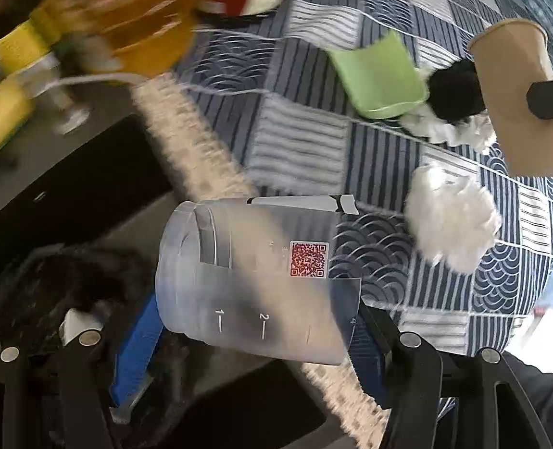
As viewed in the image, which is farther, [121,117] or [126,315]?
[121,117]

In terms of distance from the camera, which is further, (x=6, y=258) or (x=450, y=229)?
(x=6, y=258)

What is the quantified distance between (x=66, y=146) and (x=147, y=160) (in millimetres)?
82

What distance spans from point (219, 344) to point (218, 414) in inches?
6.68

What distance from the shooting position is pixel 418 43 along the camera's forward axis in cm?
26.9

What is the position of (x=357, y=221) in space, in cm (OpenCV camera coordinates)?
(6.2, -0.2, 22.4)

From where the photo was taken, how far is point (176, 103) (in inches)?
8.66

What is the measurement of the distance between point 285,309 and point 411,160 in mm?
203

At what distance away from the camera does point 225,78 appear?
23.0 centimetres

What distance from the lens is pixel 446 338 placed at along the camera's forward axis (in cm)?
21.4

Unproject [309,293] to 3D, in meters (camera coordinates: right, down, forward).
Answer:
(0.011, 0.022, 0.095)

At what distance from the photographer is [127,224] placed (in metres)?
0.238

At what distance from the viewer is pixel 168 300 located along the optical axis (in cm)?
9.7

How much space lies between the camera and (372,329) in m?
0.085

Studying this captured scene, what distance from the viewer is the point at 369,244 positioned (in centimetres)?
22.2

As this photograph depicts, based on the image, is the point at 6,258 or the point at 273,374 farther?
the point at 6,258

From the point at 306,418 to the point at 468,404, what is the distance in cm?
17.3

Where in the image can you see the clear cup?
(258, 283)
